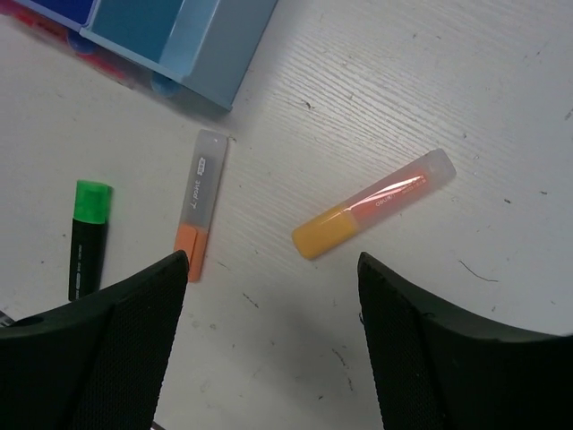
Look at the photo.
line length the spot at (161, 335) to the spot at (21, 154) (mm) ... 290
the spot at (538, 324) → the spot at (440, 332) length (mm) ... 218
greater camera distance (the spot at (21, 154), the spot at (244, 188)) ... spot at (21, 154)
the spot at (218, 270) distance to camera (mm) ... 279
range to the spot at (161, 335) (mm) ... 120
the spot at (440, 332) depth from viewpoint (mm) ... 71
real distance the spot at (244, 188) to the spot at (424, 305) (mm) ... 196
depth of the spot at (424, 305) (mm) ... 91
